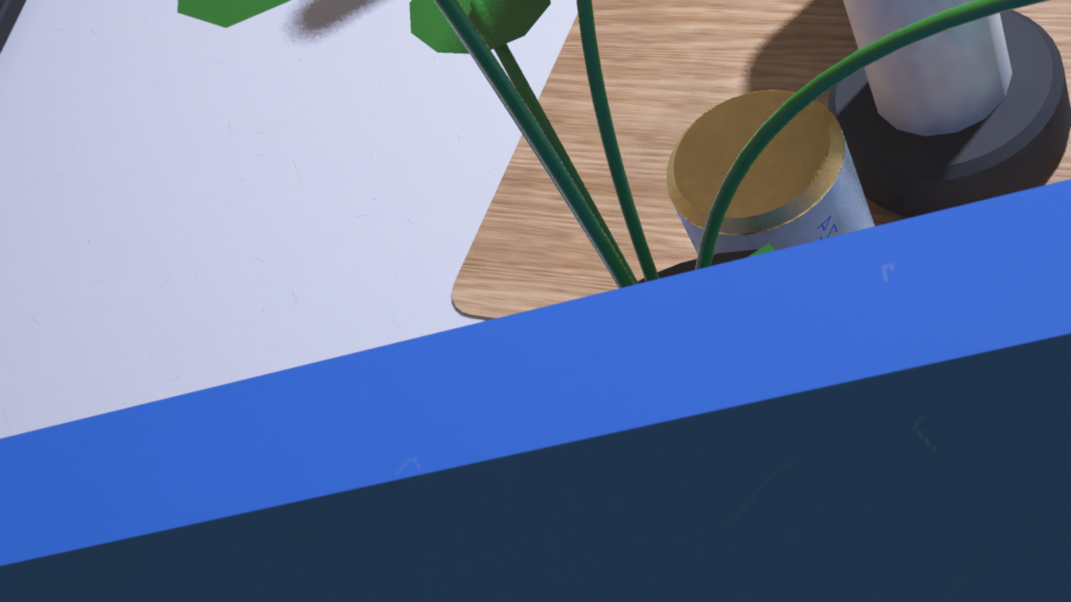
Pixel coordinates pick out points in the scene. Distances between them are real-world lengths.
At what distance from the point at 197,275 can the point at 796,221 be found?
38.0 cm

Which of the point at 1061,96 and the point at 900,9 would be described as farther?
the point at 1061,96

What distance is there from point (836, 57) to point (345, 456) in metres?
0.61

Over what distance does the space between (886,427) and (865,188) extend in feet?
1.74

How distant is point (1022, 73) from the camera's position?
67.8 cm

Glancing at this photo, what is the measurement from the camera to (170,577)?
21.2 centimetres

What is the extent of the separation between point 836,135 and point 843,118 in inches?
4.70

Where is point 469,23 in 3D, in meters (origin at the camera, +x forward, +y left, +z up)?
(0.347, 0.014, 0.059)

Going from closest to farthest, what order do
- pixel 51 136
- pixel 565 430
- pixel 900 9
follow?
pixel 565 430, pixel 900 9, pixel 51 136

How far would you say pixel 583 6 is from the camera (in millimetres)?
410

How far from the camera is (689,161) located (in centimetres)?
60.0

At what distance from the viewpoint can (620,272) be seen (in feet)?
1.42

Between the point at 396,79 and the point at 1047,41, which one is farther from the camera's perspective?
the point at 396,79

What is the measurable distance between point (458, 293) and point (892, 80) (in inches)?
8.96

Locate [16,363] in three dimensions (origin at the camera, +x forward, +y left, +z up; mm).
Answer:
(858, 271, -33)

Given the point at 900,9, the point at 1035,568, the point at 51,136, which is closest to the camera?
the point at 1035,568

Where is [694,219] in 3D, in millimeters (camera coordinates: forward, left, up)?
(587, -57, 29)

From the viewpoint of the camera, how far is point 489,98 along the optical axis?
841mm

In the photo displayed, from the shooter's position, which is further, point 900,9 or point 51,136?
point 51,136

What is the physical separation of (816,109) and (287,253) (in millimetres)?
332

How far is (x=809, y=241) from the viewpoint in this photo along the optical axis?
1.918 feet

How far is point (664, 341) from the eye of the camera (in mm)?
191

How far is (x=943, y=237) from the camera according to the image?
0.606 ft
